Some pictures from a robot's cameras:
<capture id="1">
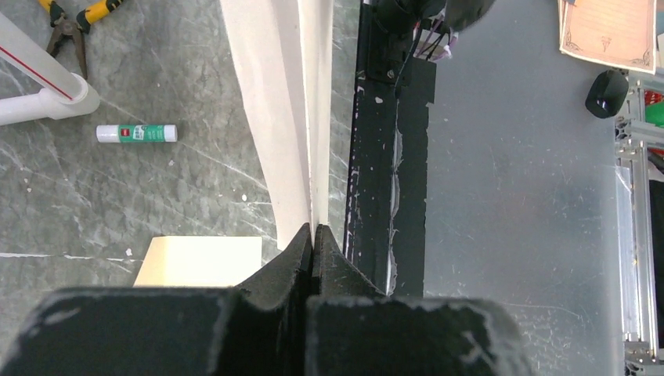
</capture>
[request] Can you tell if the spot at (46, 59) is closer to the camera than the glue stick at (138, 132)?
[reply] Yes
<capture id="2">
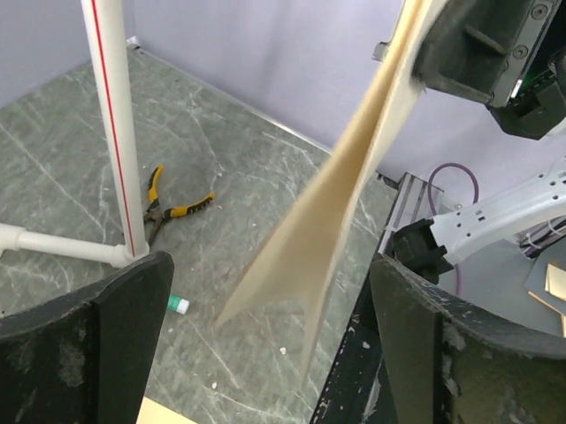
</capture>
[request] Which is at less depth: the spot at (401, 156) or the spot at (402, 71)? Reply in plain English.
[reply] Going with the spot at (402, 71).
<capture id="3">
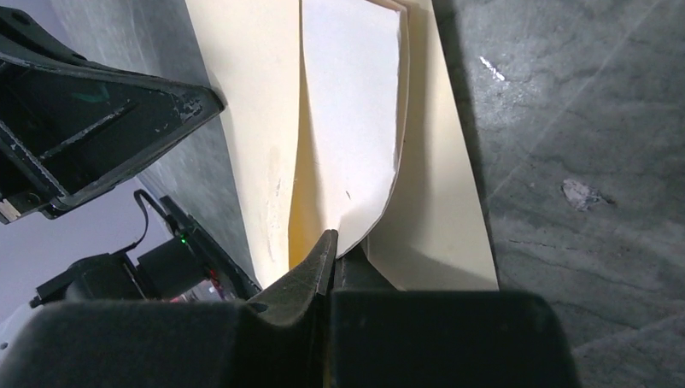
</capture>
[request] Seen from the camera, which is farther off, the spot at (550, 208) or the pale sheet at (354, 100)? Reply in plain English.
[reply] My answer is the pale sheet at (354, 100).
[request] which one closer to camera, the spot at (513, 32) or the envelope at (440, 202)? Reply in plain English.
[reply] The spot at (513, 32) is nearer the lens.
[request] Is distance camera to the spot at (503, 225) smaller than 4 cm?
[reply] No
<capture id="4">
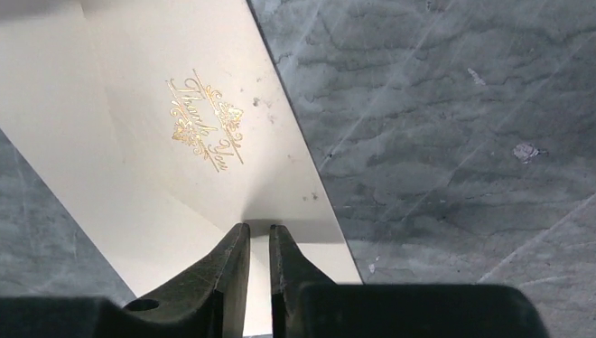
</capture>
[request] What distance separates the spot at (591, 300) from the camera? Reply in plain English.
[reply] Depth: 15.0 cm.
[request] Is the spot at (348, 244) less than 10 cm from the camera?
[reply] No
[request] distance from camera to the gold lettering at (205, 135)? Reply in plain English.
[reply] It's about 13.4 cm away.
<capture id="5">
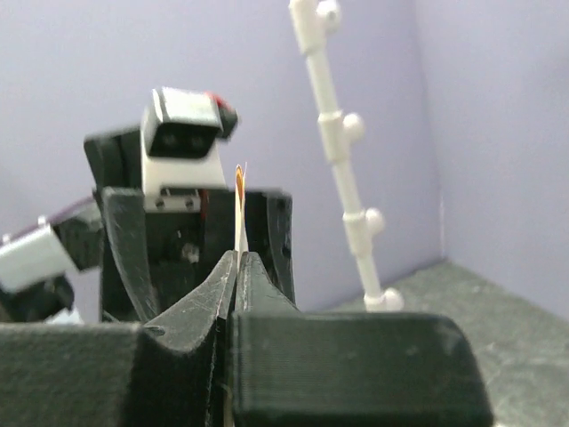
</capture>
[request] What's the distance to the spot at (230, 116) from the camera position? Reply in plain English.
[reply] 24.7 cm, roughly.
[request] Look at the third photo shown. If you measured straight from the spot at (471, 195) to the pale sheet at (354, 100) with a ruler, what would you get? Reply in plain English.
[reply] I'd say 4.1 cm.
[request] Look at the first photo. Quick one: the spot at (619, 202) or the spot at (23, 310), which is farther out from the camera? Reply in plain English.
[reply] It's the spot at (619, 202).
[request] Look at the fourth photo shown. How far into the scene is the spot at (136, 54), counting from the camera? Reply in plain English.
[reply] Its depth is about 12.2 cm.
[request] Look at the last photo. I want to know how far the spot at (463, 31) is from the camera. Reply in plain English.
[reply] Depth: 75.6 cm.
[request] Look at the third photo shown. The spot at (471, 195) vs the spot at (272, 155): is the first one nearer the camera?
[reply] Yes
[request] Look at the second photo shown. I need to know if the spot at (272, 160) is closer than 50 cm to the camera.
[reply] No
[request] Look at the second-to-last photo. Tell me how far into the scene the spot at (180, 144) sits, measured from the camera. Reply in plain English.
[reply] That's 13.7 cm.
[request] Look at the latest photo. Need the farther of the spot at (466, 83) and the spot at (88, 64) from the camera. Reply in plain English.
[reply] The spot at (466, 83) is further away.
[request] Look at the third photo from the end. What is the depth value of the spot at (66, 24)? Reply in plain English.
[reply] Looks like 46.2 cm.
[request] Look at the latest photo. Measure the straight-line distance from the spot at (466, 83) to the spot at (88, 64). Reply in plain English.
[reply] Approximately 73.8 cm.
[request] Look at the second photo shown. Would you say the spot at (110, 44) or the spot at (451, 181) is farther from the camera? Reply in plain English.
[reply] Looks like the spot at (451, 181).
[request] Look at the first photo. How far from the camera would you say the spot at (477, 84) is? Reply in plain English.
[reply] I'd say 53.9 cm.
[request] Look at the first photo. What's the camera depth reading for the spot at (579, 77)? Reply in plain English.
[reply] I'd say 60.3 cm.
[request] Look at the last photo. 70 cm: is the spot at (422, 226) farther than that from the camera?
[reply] Yes
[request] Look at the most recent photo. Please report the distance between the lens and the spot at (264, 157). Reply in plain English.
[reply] About 81.5 cm.
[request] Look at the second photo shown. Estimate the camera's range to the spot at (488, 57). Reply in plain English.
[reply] 17.7 cm.
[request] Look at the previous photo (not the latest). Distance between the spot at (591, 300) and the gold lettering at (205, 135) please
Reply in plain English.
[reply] Estimated: 15.5 cm.
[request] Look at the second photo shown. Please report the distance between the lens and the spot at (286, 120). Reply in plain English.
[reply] 88.8 cm, roughly.
